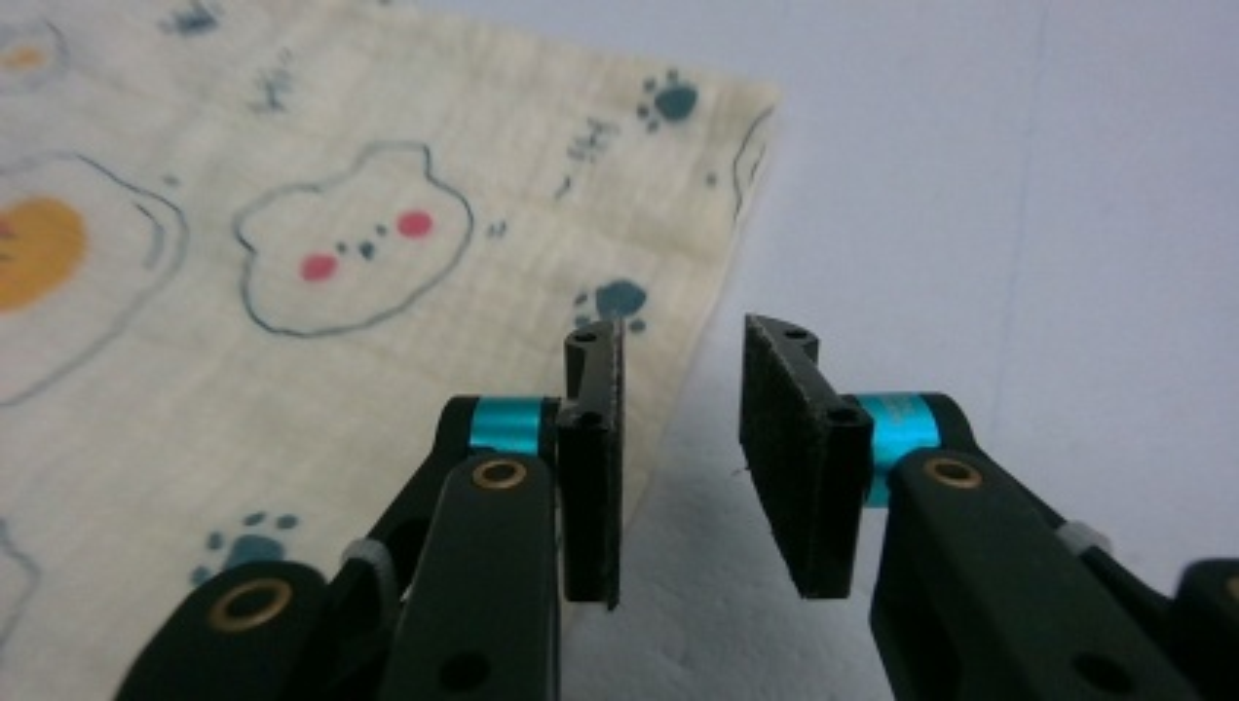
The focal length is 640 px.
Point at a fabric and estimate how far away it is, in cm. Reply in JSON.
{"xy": [337, 194], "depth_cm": 15.3}
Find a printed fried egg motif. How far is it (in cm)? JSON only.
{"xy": [355, 240], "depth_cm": 14.6}
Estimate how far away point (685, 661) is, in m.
0.102
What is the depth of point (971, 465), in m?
0.069
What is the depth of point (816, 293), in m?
0.138
